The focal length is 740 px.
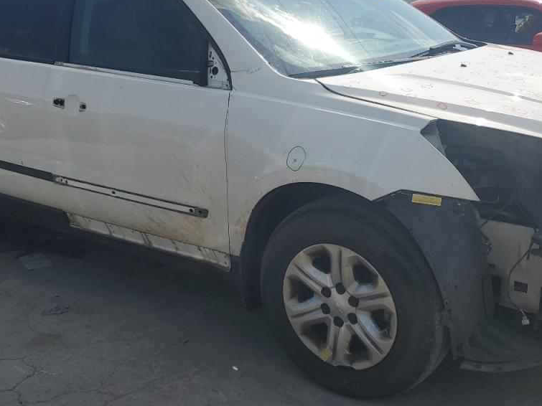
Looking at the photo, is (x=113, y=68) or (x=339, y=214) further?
(x=113, y=68)

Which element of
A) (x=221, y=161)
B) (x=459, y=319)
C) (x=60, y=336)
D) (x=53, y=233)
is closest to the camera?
(x=459, y=319)

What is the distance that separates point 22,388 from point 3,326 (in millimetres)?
783

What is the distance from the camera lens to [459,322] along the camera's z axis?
2.84 m

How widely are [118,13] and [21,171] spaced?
1.14 m

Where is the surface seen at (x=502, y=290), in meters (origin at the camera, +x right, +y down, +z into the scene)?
(0.91, 0.35, 2.89)

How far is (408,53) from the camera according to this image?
3894 millimetres

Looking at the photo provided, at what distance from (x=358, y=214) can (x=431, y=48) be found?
153 cm

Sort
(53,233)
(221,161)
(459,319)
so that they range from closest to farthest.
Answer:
(459,319) < (221,161) < (53,233)

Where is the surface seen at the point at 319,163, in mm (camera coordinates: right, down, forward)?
(201, -161, 3033)

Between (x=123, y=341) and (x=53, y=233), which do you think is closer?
(x=123, y=341)

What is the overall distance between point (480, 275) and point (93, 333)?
2173 mm

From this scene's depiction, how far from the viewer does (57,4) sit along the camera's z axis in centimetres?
419

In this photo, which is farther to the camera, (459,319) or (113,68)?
(113,68)

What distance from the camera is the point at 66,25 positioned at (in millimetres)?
4109

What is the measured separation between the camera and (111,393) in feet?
11.2

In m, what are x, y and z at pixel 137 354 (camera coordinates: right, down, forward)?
(-0.67, 0.77, 3.78)

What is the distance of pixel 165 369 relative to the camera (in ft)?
11.9

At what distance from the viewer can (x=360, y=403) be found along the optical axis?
322 centimetres

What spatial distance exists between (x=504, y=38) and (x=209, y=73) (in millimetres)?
5188

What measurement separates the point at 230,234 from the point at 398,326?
95 cm

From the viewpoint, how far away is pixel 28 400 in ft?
11.1

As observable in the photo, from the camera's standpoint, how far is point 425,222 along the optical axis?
9.34ft
